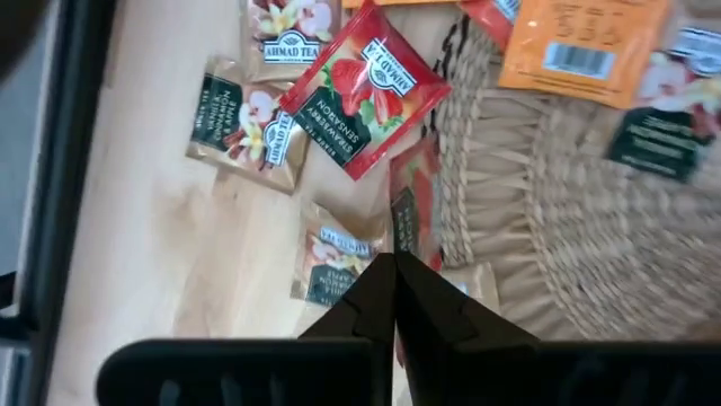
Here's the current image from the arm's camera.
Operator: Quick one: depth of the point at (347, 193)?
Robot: 8.9 inches
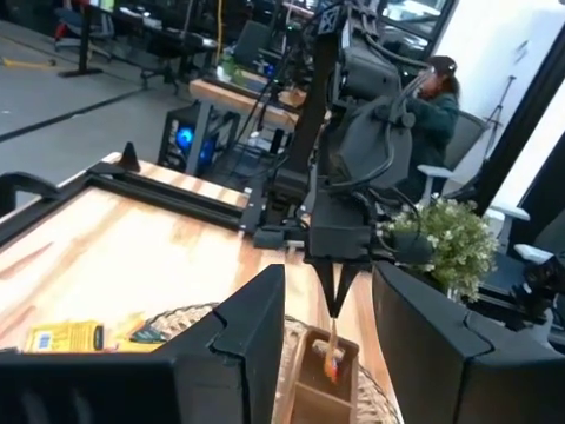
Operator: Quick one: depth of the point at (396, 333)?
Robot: 3.4 inches
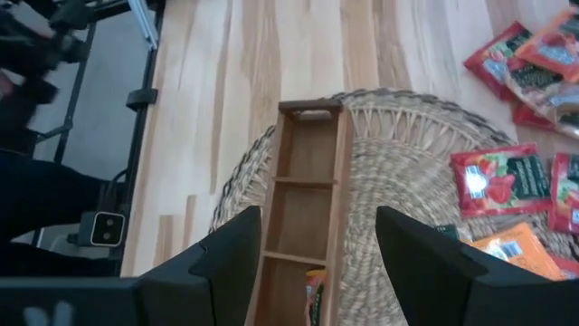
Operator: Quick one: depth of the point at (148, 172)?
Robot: 17.4 inches
